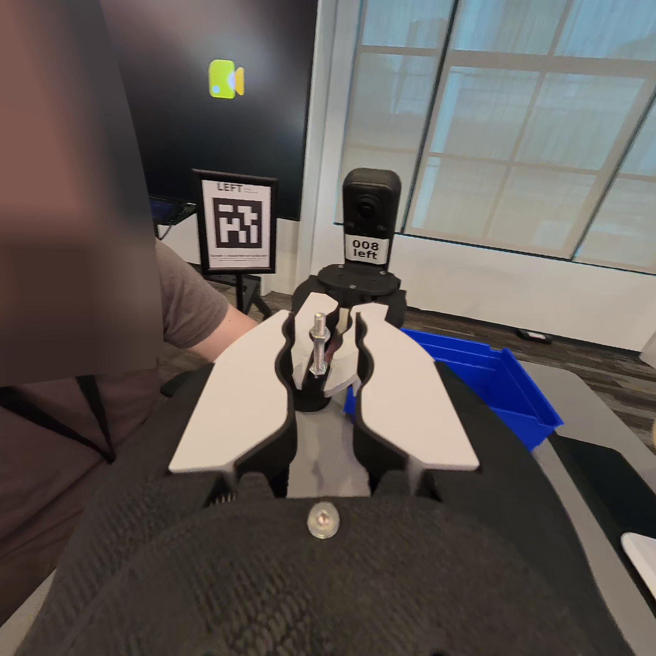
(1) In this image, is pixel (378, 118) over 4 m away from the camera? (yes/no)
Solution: no
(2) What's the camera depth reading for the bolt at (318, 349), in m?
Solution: 0.15 m
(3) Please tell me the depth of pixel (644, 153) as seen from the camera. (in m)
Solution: 2.14 m
